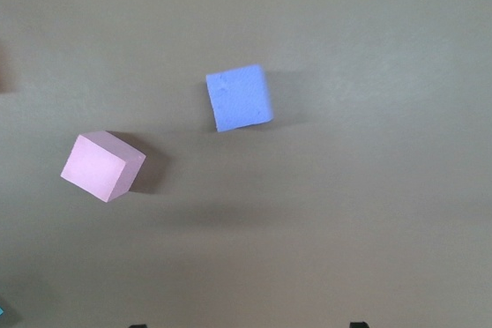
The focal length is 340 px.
Does the light blue block seen at (240, 98) stretch wider than 4 cm? Return a boolean. True
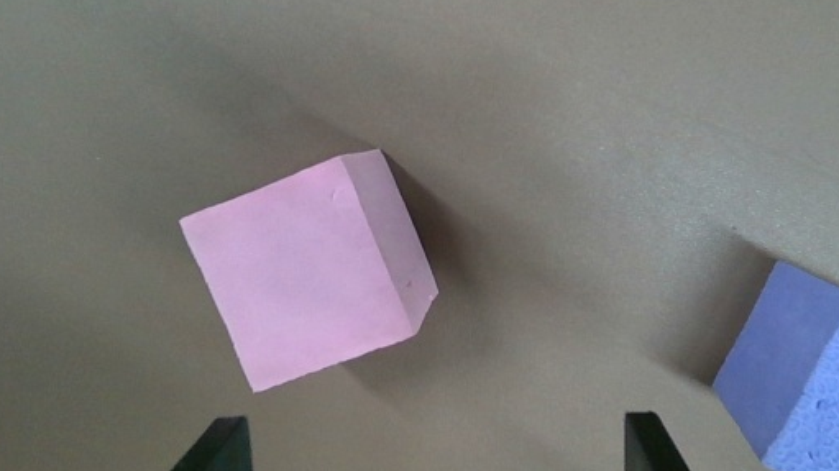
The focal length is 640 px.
Does the pink block seen at (311, 261) stretch wider than 4.7 cm? Return a boolean. True
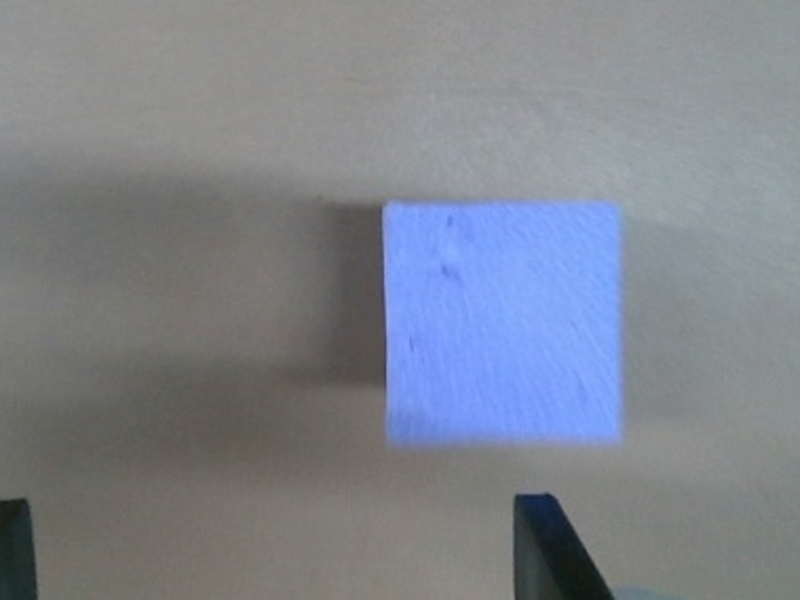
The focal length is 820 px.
Does the purple block seen at (501, 290) stretch wider than 10 cm? Return a boolean. False
